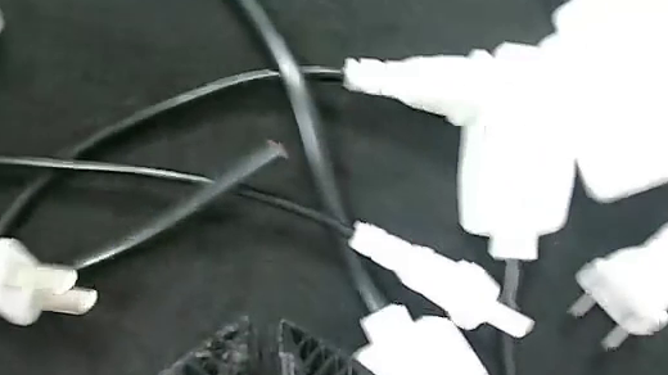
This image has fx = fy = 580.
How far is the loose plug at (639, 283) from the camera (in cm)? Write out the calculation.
True size ≈ 2.5 cm
Opposite edges: (622, 249), (661, 328)
Apparent size = sqrt((661 - 622)^2 + (328 - 249)^2) = 88 px
Depth = focal length * true size / apparent size = 580 * 2.5 / 88 = 16.5 cm
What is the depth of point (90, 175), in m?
0.166
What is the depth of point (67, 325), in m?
0.162
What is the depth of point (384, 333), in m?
0.162
